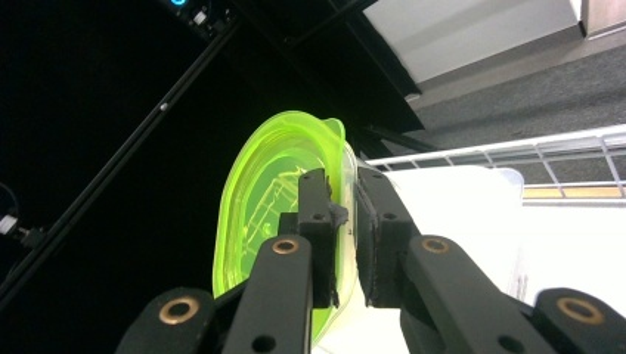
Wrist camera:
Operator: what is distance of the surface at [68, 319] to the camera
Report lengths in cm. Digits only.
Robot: 86.4
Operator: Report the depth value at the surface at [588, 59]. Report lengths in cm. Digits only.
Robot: 122.3
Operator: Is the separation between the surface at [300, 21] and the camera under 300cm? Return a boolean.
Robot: true
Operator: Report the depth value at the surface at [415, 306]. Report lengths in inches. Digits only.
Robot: 2.7
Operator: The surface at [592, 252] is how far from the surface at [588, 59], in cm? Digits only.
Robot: 148.1
